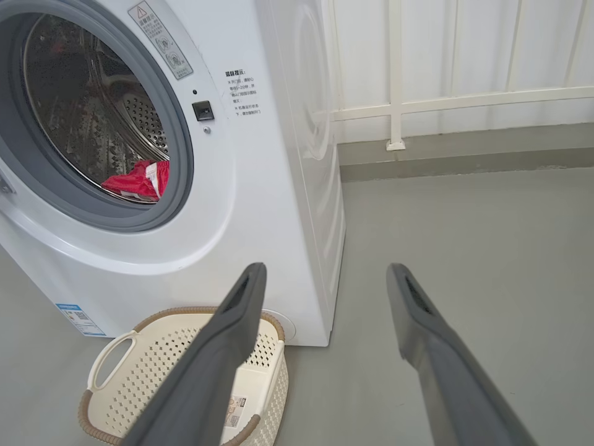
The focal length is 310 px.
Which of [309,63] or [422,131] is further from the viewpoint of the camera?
[422,131]

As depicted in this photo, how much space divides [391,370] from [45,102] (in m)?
0.892

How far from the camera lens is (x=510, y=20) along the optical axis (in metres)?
1.071

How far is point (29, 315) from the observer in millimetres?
920

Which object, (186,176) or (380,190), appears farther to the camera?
(380,190)

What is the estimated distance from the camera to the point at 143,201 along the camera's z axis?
61.0 centimetres

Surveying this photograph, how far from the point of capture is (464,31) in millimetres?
1131

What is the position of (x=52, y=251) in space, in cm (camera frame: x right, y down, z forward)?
(-45.6, 5.4, 58.4)

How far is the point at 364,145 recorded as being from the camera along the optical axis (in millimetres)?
1400

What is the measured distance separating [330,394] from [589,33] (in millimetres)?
1464

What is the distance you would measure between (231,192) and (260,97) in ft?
0.466

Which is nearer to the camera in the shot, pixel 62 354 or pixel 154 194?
pixel 154 194

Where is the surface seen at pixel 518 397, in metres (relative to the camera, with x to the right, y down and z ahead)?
(0.369, 0.290, 0.454)

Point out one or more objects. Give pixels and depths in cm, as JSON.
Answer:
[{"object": "white railing", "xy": [477, 99], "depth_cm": 118.8}]

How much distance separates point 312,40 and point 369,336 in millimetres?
583

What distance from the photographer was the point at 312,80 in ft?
1.839

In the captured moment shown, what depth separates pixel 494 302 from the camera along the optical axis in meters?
0.627

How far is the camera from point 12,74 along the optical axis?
1.606 feet
